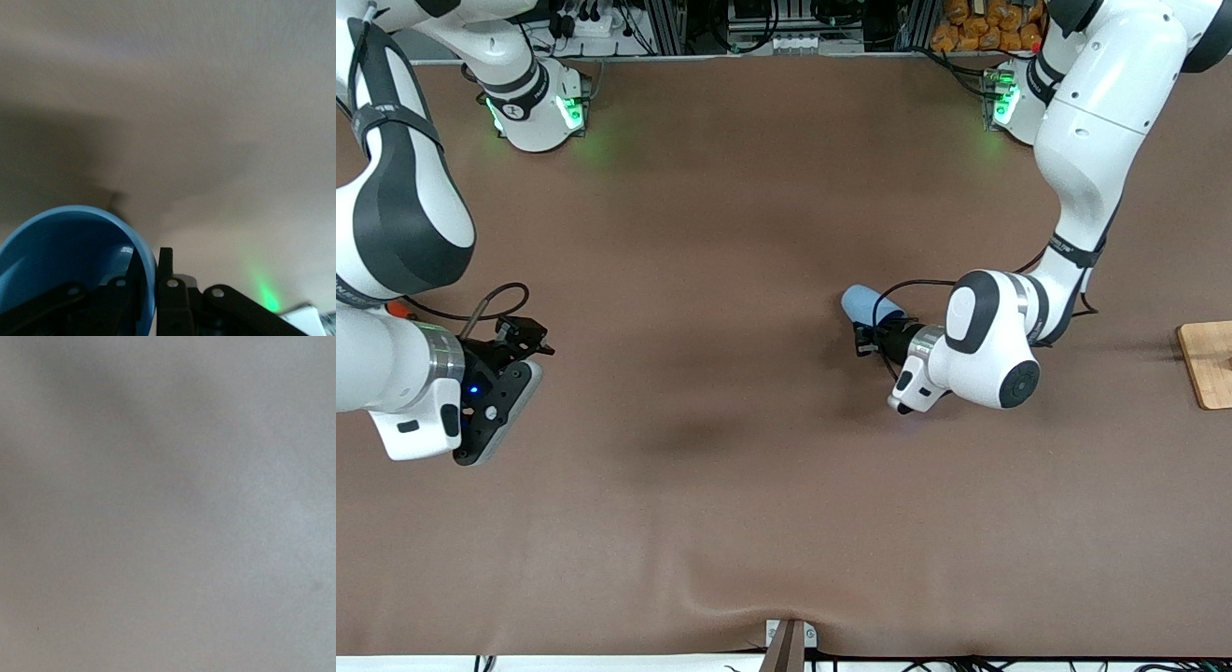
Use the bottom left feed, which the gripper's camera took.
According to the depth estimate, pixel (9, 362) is 43.7 cm from the camera.
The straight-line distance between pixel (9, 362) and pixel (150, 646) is 29.2 cm.
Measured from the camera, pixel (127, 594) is 45.5 cm away.
